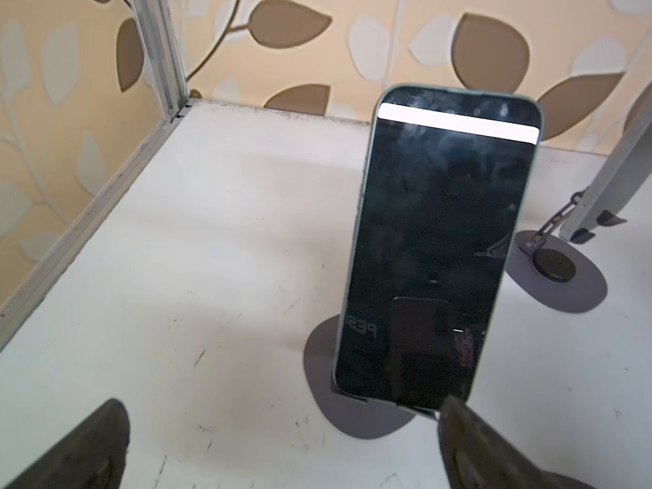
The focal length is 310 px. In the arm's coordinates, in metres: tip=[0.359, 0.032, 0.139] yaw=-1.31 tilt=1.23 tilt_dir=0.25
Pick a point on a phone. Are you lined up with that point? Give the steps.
Phone: at (435, 249)
Spot straight below the gripper: (275, 488)
Offset right in the picture: about 0.073 m
Offset up in the picture: about 0.068 m
Picture right, in the arm's axes = (cos(yaw), sin(yaw)) = (cos(-1.31), sin(-1.31)) = (0.258, -0.966)
Picture up, in the arm's axes = (-sin(yaw), cos(yaw)) = (0.966, 0.258)
Move = offset right * picture right + offset up * picture up = 0.073 * (0.258, -0.966) + 0.068 * (0.966, 0.258) = (0.085, -0.053) m
Goal = tip + move = (0.359, 0.032) + (0.085, -0.053) = (0.444, -0.021) m
Distance to move = sqrt(0.085^2 + (-0.053)^2) = 0.100 m
Lined up (within 0.02 m)? 0.100 >= 0.02, so no
